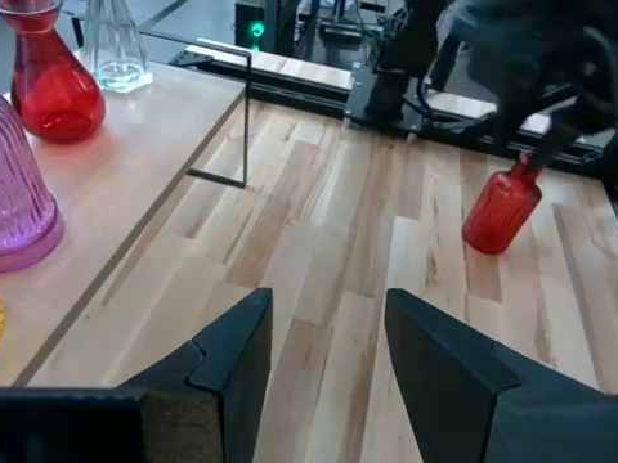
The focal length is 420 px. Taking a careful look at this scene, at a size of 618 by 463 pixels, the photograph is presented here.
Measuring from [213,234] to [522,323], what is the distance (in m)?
0.360

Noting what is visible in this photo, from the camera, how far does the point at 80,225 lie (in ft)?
0.933

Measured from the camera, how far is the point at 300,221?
523 mm

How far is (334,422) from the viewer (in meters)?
0.358

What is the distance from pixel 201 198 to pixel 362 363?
28.4cm

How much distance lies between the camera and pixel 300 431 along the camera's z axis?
34.9 cm

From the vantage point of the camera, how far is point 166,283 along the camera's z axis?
0.433 metres

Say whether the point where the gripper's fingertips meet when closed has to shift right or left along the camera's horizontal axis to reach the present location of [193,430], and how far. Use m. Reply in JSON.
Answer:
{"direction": "left", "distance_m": 0.019}

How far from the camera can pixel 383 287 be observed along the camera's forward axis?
46.9 cm

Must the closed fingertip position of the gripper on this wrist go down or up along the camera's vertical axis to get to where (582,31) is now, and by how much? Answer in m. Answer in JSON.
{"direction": "up", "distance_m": 0.140}

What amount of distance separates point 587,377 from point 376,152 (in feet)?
1.300

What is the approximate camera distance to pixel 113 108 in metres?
0.389

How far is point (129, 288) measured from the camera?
1.388 ft

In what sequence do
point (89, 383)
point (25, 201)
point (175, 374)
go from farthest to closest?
point (89, 383), point (25, 201), point (175, 374)

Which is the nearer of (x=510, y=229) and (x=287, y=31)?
(x=510, y=229)

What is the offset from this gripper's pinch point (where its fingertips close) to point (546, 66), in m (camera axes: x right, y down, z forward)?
(0.140, -0.122, 0.151)

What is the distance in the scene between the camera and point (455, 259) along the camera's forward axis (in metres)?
0.512

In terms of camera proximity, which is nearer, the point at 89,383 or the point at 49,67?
the point at 49,67

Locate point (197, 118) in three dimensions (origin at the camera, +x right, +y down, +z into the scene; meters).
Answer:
(-0.106, -0.107, 0.395)

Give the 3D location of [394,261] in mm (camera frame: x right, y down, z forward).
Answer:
(101, 36, 497)

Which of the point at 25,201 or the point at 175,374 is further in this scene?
the point at 25,201

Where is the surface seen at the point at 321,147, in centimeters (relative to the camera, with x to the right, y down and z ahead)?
(1.8, -12.9, 64.2)

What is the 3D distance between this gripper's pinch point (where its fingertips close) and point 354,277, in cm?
36.8

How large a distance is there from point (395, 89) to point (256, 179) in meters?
0.274

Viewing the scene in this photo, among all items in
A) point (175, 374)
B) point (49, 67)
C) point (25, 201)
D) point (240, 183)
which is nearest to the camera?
point (175, 374)

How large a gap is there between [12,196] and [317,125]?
514 millimetres

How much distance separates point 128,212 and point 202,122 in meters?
0.133
